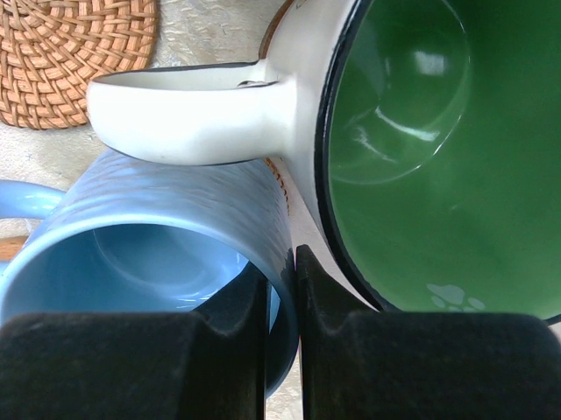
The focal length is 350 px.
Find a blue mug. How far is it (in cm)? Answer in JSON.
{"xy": [143, 236], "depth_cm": 17.1}
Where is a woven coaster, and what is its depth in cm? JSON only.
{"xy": [59, 43], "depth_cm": 14.2}
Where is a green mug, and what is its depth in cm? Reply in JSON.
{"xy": [408, 111], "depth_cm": 16.6}
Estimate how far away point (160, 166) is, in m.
0.107
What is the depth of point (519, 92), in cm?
12.7
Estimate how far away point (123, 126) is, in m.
0.073
